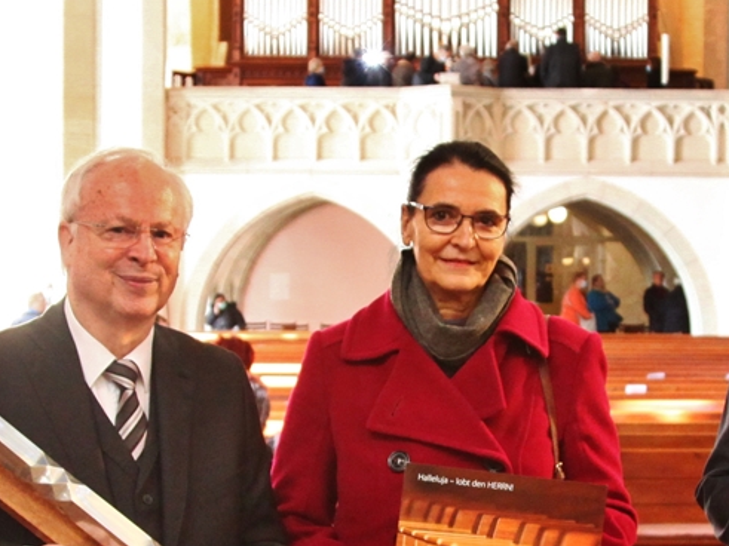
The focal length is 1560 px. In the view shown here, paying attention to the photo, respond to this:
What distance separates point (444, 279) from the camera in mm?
2433

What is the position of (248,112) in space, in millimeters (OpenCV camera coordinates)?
(-1490, -2083, 20301)

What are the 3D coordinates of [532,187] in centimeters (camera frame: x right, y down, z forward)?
(215, -109, 1985)

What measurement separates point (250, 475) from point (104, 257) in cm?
43

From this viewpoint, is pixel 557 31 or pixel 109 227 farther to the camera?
pixel 557 31

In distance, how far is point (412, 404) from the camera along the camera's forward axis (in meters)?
2.43

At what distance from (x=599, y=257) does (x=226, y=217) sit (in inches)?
238

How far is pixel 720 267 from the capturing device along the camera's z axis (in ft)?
64.6

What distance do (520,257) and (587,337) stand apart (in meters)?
20.8

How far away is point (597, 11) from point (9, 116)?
10.1 metres

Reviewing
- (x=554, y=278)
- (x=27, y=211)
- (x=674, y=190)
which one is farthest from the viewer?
(x=554, y=278)

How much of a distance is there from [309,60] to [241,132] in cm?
309

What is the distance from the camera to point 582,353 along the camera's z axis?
2531mm

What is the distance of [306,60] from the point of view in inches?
913

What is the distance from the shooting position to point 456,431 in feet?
7.87

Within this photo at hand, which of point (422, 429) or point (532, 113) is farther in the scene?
point (532, 113)

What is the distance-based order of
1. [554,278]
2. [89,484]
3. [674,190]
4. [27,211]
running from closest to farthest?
1. [89,484]
2. [27,211]
3. [674,190]
4. [554,278]

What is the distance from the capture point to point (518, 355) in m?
2.51

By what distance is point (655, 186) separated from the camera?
1982 centimetres

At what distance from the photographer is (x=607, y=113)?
20.0 metres

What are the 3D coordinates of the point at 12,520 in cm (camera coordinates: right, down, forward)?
(-51, 36, 230)

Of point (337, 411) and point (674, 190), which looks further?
point (674, 190)

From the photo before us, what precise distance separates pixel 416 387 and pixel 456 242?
0.24 metres
